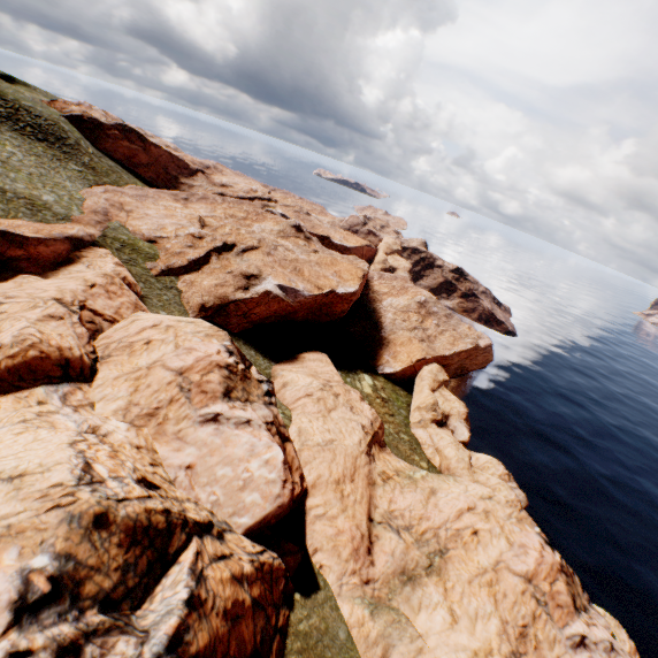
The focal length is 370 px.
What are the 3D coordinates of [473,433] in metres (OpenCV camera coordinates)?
(19.73, 14.19, 50.94)

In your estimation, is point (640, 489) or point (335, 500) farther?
point (640, 489)

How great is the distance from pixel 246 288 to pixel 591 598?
44.8 m

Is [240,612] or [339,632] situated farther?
[339,632]

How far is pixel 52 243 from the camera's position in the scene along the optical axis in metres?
29.7

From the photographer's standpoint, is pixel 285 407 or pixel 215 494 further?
pixel 285 407

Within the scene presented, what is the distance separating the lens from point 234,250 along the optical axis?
48.4m

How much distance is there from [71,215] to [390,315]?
46.8 meters

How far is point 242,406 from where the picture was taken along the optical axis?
23.2 metres

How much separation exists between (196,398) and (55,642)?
13.7m

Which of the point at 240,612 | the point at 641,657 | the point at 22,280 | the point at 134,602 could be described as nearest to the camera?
the point at 134,602

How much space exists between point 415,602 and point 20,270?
117ft

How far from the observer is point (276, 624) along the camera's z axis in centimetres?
1700

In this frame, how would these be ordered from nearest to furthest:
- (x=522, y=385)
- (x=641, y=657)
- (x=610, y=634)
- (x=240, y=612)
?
(x=240, y=612) → (x=610, y=634) → (x=641, y=657) → (x=522, y=385)

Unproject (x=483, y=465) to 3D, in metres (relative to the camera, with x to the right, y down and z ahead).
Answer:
(18.00, 15.83, 43.47)

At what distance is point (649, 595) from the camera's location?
1476 inches

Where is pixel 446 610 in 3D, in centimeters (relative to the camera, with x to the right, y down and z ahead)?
(690, 1646, 2211)

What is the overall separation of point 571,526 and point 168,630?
46.5 meters

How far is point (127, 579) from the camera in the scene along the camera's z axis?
1168cm

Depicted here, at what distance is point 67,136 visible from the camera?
2068 inches

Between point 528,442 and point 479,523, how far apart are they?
3334cm

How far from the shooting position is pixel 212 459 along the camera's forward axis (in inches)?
809

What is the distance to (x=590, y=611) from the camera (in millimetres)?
24466
